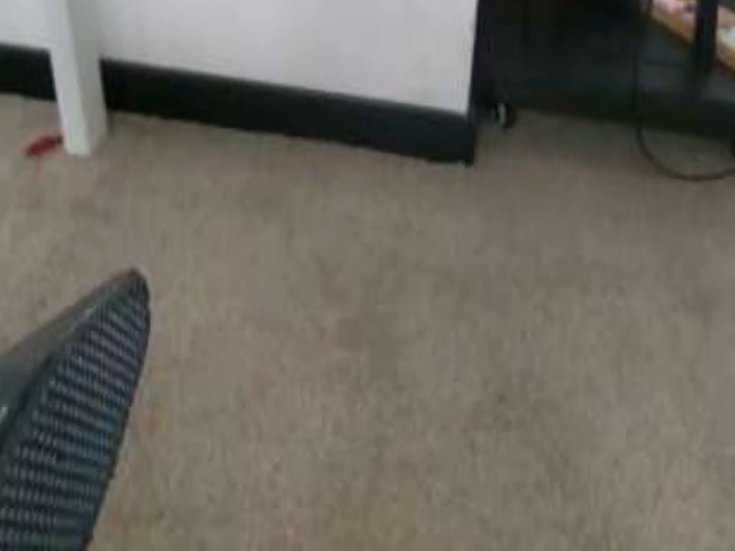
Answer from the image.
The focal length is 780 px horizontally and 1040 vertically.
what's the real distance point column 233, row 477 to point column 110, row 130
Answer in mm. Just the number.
431
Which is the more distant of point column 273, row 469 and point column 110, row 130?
point column 110, row 130
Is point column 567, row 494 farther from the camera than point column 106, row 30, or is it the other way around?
point column 106, row 30
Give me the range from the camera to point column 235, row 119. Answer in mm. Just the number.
893
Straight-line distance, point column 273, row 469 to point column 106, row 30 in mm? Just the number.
484
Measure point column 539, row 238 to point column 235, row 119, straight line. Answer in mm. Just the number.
361
